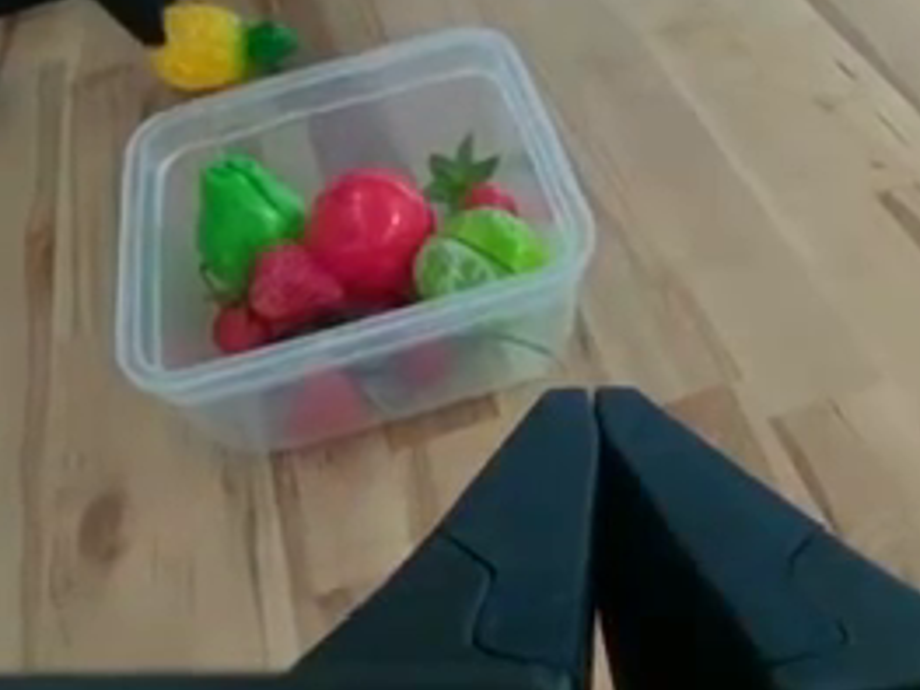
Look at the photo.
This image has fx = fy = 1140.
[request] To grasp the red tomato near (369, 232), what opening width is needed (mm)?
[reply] It's about 46 mm across.
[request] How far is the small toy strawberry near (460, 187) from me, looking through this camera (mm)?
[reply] Approximately 496 mm.
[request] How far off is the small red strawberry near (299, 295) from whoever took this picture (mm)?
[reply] It's 442 mm away.
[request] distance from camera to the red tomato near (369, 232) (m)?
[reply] Depth: 0.440 m.
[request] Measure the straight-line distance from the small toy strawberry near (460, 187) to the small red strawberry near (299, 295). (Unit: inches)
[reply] roughly 3.7 in
